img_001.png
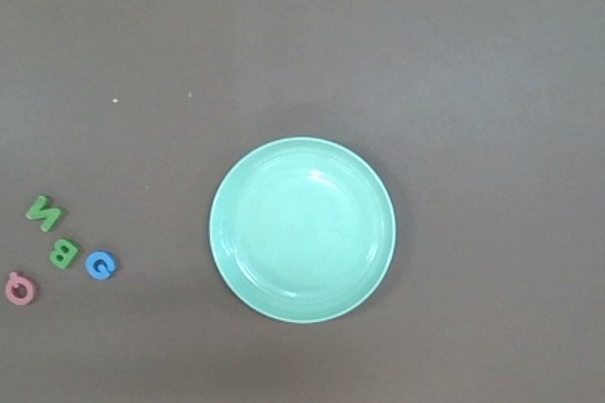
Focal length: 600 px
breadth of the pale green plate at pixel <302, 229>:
7.8 inches.
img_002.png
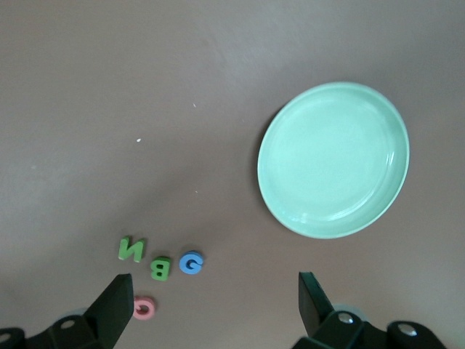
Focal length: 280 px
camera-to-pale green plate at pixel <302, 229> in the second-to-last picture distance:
26.1 inches.
